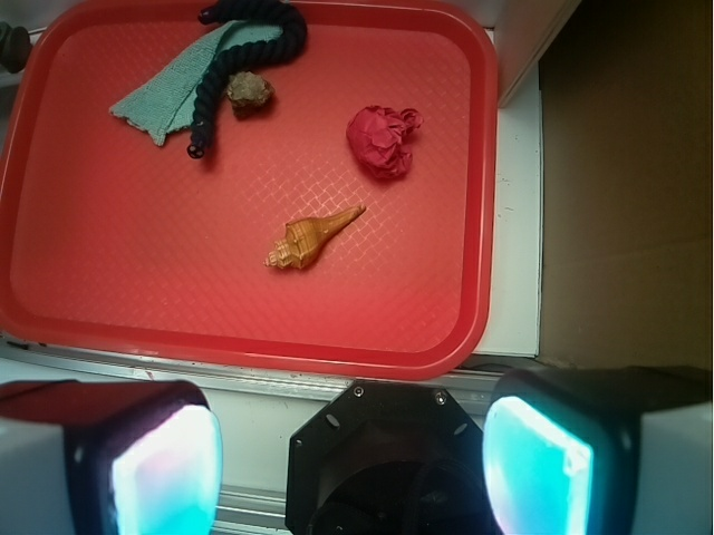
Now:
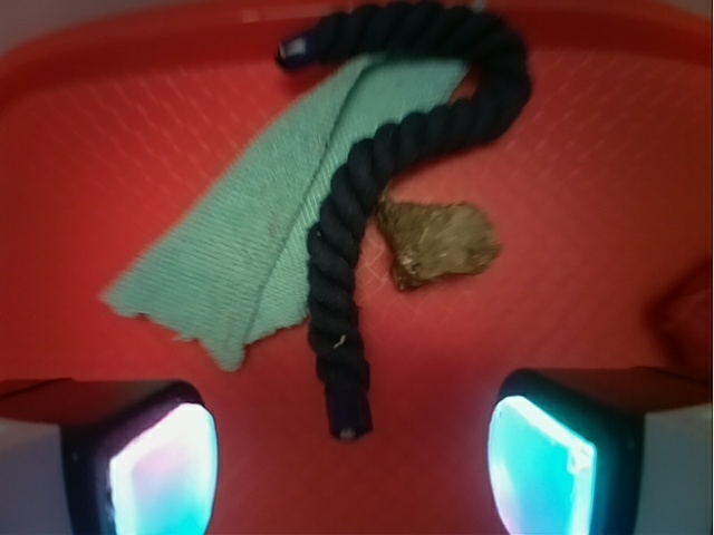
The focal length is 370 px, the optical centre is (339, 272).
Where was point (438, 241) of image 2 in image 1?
[240, 84]
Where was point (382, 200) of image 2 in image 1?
[229, 77]
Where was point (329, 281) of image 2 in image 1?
[202, 103]
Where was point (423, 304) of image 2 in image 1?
[247, 126]
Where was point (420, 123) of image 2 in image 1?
[249, 46]
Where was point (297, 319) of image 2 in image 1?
[189, 123]
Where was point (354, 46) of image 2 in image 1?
[229, 15]
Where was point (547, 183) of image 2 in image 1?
[310, 80]
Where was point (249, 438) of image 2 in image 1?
[161, 178]
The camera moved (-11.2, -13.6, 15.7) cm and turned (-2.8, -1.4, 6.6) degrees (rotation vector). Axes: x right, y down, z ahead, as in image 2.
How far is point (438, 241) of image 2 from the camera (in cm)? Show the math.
In image 1: (240, 84)
Lens distortion: small
With the camera's turn undone = (240, 84) rotated by (2.8, 1.4, -6.6) degrees = (225, 75)
Shift in x = 225 − 438 = -213 px
Pixels from centre = 225 − 339 = -114 px
Depth = (focal length × move right − pixels from centre × move ahead) ÷ shift = (370 × (-11.2) − (-114) × 15.7) ÷ (-213) = (-4144 − (-1789.8)) ÷ (-213) = -2354.2 ÷ (-213) = 11.1 cm
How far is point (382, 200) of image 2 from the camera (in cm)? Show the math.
In image 1: (229, 77)
Lens distortion: small
With the camera's turn undone = (229, 77) rotated by (2.8, 1.4, -6.6) degrees = (213, 69)
Shift in x = 213 − 382 = -169 px
Pixels from centre = 213 − 339 = -126 px
Depth = (focal length × move right − pixels from centre × move ahead) ÷ shift = (370 × (-11.2) − (-126) × 15.7) ÷ (-169) = (-4144 − (-1978.2)) ÷ (-169) = -2165.8 ÷ (-169) = 12.8 cm
